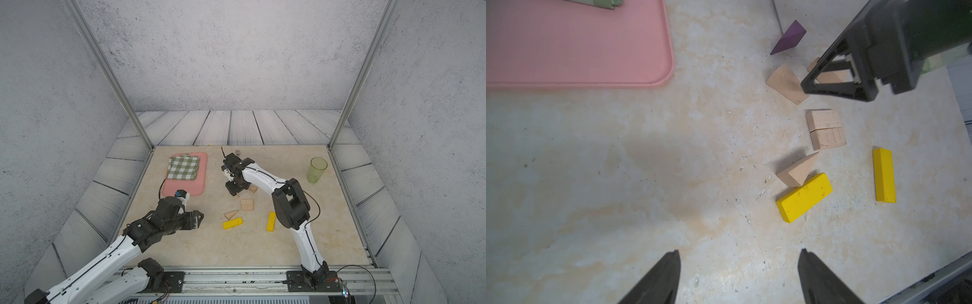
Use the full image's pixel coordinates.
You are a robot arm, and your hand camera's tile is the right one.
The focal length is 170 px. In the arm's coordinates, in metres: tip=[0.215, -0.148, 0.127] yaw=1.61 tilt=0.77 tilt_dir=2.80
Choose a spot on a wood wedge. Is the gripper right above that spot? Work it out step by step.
Wood wedge: pixel (797, 170)
Going straight down, the gripper lands at: (699, 225)
Offset right in the picture ≈ 0.120 m
Offset up in the picture ≈ 0.061 m
Picture right, in the arm's axes = (cos(yaw), sin(yaw)) = (cos(1.61), sin(1.61)) = (-0.039, 0.999)
Picture up, in the arm's axes = (-sin(yaw), cos(yaw)) = (-0.999, -0.039)
Move = offset right × picture right + offset up × picture up = 0.120 × (-0.039, 0.999) + 0.061 × (-0.999, -0.039) = (-0.066, 0.118) m
New position = tip + move = (0.215, -0.148) + (-0.066, 0.118) = (0.149, -0.030) m
Distance to move = √((-0.066)² + 0.118²) = 0.135 m
Lined up (within 0.02 m)? 0.135 ≥ 0.02, so no
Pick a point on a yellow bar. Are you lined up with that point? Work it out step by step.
Yellow bar: pixel (804, 197)
Going straight down, the gripper lands at: (699, 225)
Offset right in the picture ≈ 0.141 m
Offset up in the picture ≈ 0.029 m
Picture right, in the arm's axes = (cos(yaw), sin(yaw)) = (cos(1.61), sin(1.61)) = (-0.039, 0.999)
Picture up, in the arm's axes = (-sin(yaw), cos(yaw)) = (-0.999, -0.039)
Move = offset right × picture right + offset up × picture up = 0.141 × (-0.039, 0.999) + 0.029 × (-0.999, -0.039) = (-0.034, 0.140) m
New position = tip + move = (0.215, -0.148) + (-0.034, 0.140) = (0.181, -0.008) m
Distance to move = √((-0.034)² + 0.140²) = 0.144 m
Lined up (within 0.02 m)? 0.144 ≥ 0.02, so no
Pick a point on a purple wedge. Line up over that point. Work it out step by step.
Purple wedge: pixel (788, 38)
Going straight down, the gripper lands at: (699, 225)
Offset right in the picture ≈ 0.123 m
Offset up in the picture ≈ 0.258 m
Picture right, in the arm's axes = (cos(yaw), sin(yaw)) = (cos(1.61), sin(1.61)) = (-0.039, 0.999)
Picture up, in the arm's axes = (-sin(yaw), cos(yaw)) = (-0.999, -0.039)
Move = offset right × picture right + offset up × picture up = 0.123 × (-0.039, 0.999) + 0.258 × (-0.999, -0.039) = (-0.263, 0.113) m
New position = tip + move = (0.215, -0.148) + (-0.263, 0.113) = (-0.048, -0.035) m
Distance to move = √((-0.263)² + 0.113²) = 0.286 m
Already lined up (within 0.02 m)? 0.286 ≥ 0.02, so no
